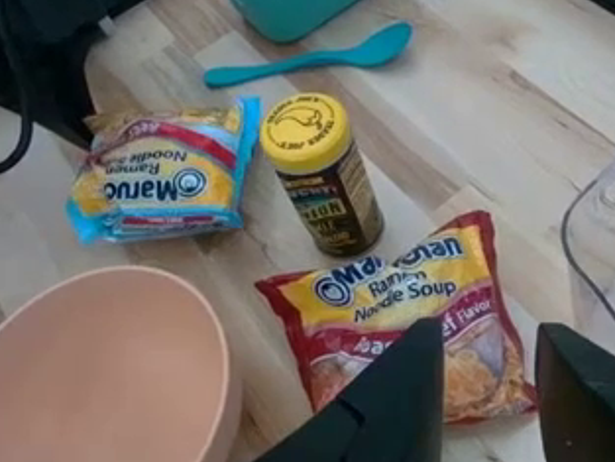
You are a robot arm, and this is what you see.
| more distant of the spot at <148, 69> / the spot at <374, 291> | the spot at <148, 69> |
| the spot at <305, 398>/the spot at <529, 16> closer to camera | the spot at <305, 398> |
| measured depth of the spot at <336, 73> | 518 mm |
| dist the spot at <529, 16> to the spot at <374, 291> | 294 mm |
